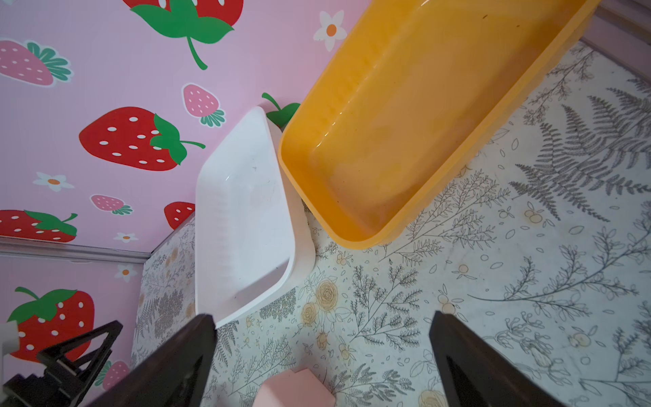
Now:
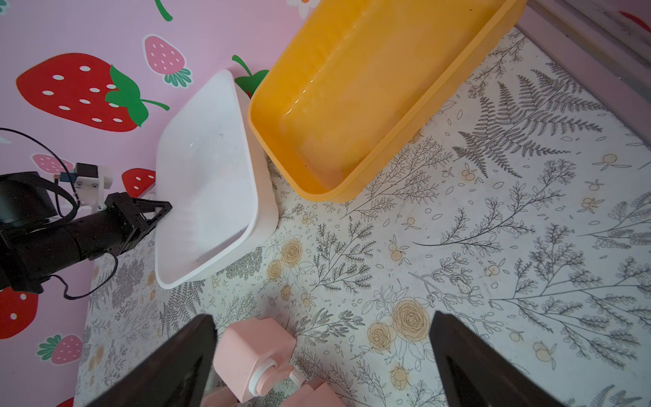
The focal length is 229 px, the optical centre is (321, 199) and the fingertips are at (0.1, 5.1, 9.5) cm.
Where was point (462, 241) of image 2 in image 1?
[533, 299]
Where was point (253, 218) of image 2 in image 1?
[292, 258]
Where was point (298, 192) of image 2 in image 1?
[333, 237]
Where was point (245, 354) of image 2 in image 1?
out of view
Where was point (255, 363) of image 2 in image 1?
out of view
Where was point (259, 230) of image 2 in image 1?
[297, 272]
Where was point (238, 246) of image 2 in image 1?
[278, 289]
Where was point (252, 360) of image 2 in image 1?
out of view
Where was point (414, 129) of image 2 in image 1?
[462, 162]
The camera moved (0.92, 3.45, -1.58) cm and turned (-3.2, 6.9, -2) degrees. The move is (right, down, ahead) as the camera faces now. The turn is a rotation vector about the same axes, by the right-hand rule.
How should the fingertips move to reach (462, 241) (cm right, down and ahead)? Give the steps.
Same point in image 1: (533, 299)
Lens distortion: small, but non-square pixels can throw off triangulation
Depth by eye ≈ 24.5 cm
Right of the camera ≈ 15.1 cm
Down from the camera ≈ 4.2 cm
From the fingertips = (right, down, depth) − fingertips = (15.1, 4.2, 24.5) − (0.1, 5.1, 9.5) = (15.0, -0.9, 15.0) cm
Between the fingers? no
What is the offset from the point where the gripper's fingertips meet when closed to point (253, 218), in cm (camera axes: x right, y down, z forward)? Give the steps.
Same point in image 1: (292, 258)
Lens distortion: small, but non-square pixels can throw off triangulation
Depth by eye ≈ 31.7 cm
Right of the camera ≈ -9.4 cm
Down from the camera ≈ 2.4 cm
From the fingertips = (right, down, depth) − fingertips = (-9.4, 2.4, 31.7) − (0.1, 5.1, 9.5) = (-9.5, -2.7, 22.2) cm
Between the fingers? no
